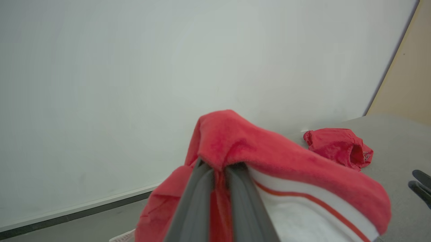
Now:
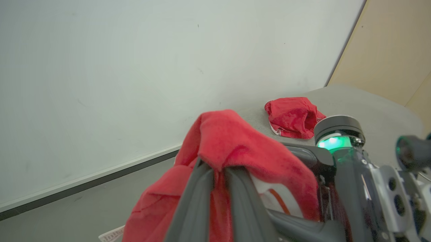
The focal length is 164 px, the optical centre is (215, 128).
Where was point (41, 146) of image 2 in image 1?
[97, 161]
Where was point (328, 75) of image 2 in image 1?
[368, 104]
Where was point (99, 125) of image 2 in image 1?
[146, 146]
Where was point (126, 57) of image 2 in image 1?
[176, 88]
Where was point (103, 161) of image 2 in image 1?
[144, 179]
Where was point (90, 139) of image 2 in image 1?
[137, 158]
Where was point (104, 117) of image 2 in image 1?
[152, 139]
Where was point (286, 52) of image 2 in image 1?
[323, 82]
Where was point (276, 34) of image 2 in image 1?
[312, 65]
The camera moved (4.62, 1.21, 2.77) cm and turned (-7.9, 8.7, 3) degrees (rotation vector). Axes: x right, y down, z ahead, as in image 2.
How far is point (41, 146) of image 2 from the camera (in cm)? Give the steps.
In image 1: (97, 161)
Lens distortion: too large to triangulate
Depth by eye ≈ 48.9 cm
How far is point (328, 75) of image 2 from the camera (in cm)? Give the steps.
In image 1: (368, 104)
Lens distortion: too large to triangulate
Depth by eye ≈ 149.0 cm
